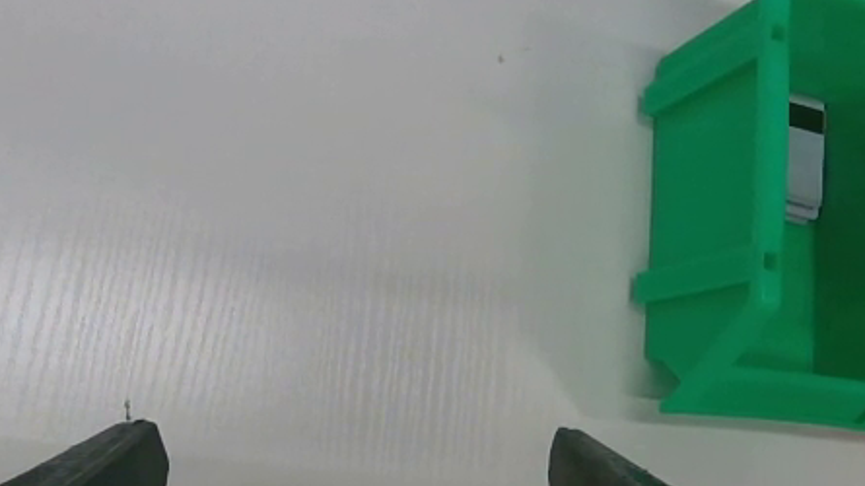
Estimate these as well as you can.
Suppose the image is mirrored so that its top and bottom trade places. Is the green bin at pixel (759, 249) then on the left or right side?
Right

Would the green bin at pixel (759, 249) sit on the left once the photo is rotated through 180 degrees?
Yes

